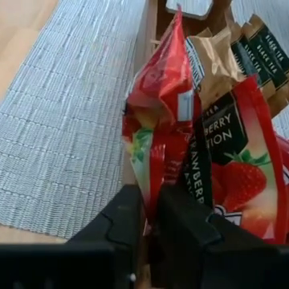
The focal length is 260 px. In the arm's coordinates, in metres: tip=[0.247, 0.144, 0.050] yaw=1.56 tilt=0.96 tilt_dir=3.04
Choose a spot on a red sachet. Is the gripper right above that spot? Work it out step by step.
Red sachet: at (158, 104)
Going straight down, the gripper lands at: (148, 190)
Error right in the picture ≈ 0.000 m
Error up in the picture ≈ 0.023 m
Picture right, in the arm's axes = (cos(yaw), sin(yaw)) = (cos(1.56), sin(1.56)) = (0.011, 1.000)
Picture up, in the arm's axes = (-sin(yaw), cos(yaw)) = (-1.000, 0.011)
Move = error right · picture right + error up · picture up = 0.000 · (0.011, 1.000) + 0.023 · (-1.000, 0.011) = (-0.023, 0.000) m
Goal = tip + move = (0.247, 0.144) + (-0.023, 0.000) = (0.224, 0.144) m
Distance to move = √((-0.023)² + 0.000²) = 0.023 m
Lined up (within 0.02 m)? 0.023 ≥ 0.02, so no
